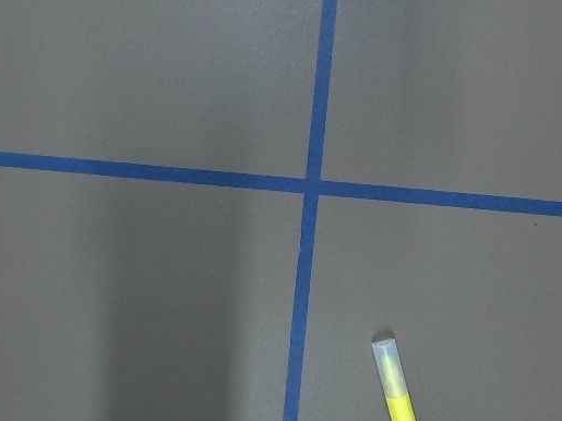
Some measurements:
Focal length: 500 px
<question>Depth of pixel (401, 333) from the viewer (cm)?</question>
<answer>34.1 cm.</answer>
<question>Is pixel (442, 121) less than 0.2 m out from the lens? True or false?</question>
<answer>False.</answer>
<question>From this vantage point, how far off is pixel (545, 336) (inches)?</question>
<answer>13.3 in.</answer>
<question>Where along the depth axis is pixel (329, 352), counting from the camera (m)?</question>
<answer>0.342 m.</answer>
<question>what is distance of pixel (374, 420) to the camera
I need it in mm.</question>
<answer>342 mm.</answer>
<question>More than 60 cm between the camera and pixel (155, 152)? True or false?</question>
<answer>False.</answer>
